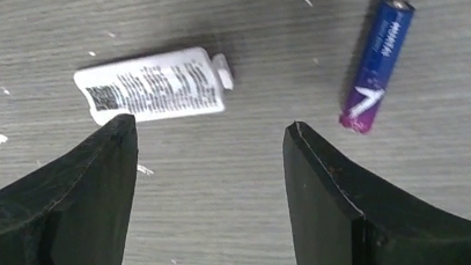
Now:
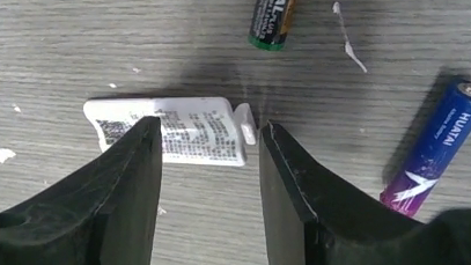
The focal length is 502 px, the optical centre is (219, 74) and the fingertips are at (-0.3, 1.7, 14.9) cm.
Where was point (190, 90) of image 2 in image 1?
[163, 46]
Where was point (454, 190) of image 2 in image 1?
[402, 104]
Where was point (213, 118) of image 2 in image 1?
[193, 68]
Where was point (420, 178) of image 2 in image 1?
[369, 91]
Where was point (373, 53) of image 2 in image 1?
out of view
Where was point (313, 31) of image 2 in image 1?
out of view
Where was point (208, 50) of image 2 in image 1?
[173, 6]
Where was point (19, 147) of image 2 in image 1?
[10, 130]
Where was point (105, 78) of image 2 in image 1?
[85, 47]
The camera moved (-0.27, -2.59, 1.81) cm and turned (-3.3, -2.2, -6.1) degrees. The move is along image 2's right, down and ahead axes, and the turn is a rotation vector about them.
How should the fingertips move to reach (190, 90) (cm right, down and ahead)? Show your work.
In image 1: (163, 46)
Lens distortion: small
With the camera's turn undone = (163, 46) rotated by (3.3, 2.2, 6.1) degrees = (187, 12)
Disparity in y = 12 - 90 = -78 px
Pixels from centre = 12 - 74 = -62 px
Depth = (focal length · move down - pixels from centre · move ahead) / disparity = (502 · (-2.59) - (-62) · 1.81) / (-78) = (-1300.18 - (-112.22)) / (-78) = -1187.96 / (-78) = 15.2 cm
Right of the camera = (x - centre x) · depth / focal length = (190 - 219) · 15.2 / 502 = -0.9 cm
Down from the camera = (y - centre y) · depth / focal length = (90 - 74) · 15.2 / 502 = 0.5 cm
From the fingertips = (right, down, depth) - fingertips = (-0.9, 0.5, 15.2) - (-0.3, 1.7, 14.9) = (-0.6, -1.2, 0.3) cm
Between the fingers? maybe
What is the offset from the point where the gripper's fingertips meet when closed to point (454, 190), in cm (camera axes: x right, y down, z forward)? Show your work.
In image 1: (402, 104)
Lens distortion: small
With the camera's turn undone = (402, 104) rotated by (3.3, 2.2, 6.1) degrees = (421, 96)
Disparity in y = 96 - 190 = -94 px
Pixels from centre = 96 - 74 = 22 px
Depth = (focal length · move down - pixels from centre · move ahead) / disparity = (502 · (-2.59) - 22 · 1.81) / (-94) = (-1300.18 - 39.82) / (-94) = -1340 / (-94) = 14.3 cm
Right of the camera = (x - centre x) · depth / focal length = (454 - 219) · 14.3 / 502 = 6.7 cm
Down from the camera = (y - centre y) · depth / focal length = (190 - 74) · 14.3 / 502 = 3.3 cm
From the fingertips = (right, down, depth) - fingertips = (6.7, 3.3, 14.3) - (-0.3, 1.7, 14.9) = (7.0, 1.6, -0.6) cm
Between the fingers? no
